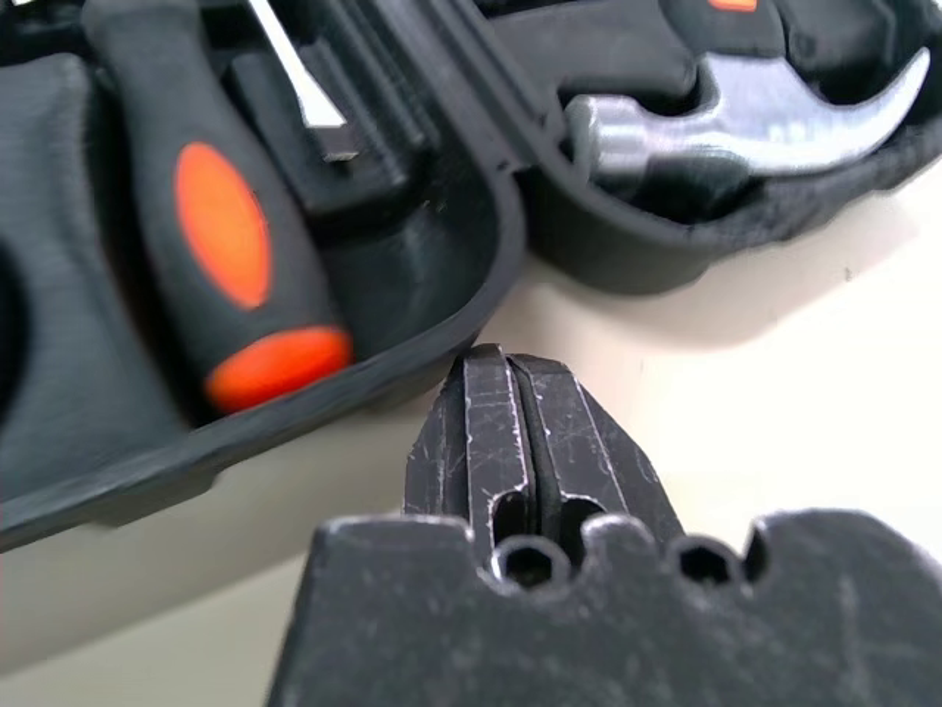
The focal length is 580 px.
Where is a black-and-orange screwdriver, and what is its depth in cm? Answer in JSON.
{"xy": [233, 258], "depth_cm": 9.7}
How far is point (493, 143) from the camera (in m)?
0.113
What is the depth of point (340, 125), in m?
0.124
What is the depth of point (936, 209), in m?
0.166
